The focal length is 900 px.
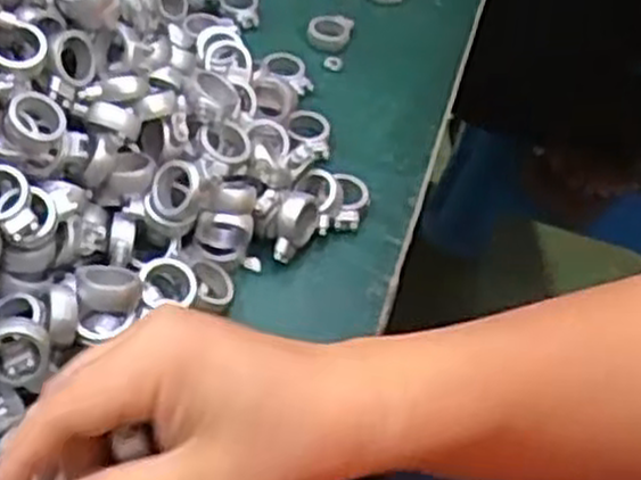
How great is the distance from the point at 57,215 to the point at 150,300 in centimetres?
5.4

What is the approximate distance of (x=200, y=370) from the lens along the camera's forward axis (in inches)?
10.91

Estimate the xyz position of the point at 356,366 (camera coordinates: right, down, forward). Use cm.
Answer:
(1.1, 4.1, 30.3)

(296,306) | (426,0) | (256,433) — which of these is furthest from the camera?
(426,0)

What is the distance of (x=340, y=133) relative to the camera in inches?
19.67

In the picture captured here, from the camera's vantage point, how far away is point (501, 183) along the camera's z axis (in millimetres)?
1190

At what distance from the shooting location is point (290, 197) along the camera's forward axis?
426 mm

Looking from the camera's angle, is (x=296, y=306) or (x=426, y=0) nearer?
(x=296, y=306)

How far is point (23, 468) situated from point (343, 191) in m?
0.231

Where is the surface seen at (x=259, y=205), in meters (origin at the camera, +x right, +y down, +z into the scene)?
(-0.029, -0.016, 0.421)

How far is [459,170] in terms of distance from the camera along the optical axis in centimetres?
115.0

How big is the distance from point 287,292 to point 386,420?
0.138 meters

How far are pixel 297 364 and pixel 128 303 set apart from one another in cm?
9.9

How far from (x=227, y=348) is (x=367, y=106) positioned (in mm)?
270

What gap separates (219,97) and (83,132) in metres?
0.072

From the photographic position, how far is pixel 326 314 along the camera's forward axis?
42.4 centimetres

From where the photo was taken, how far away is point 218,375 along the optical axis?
0.278 m

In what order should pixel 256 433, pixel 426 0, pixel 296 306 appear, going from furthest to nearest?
pixel 426 0, pixel 296 306, pixel 256 433

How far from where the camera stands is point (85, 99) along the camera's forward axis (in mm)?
393

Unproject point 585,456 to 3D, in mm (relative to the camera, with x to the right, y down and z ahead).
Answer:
(89, 73, 327)

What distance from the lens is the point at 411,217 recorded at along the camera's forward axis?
1.528ft

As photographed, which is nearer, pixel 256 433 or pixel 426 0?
pixel 256 433
